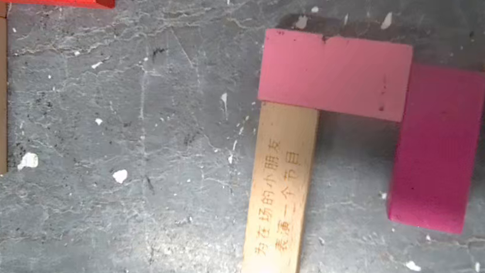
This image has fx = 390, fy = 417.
Q1. Whats the length of the light pink block at column 341, row 75
Use cm. Number only.
A1. 5.9

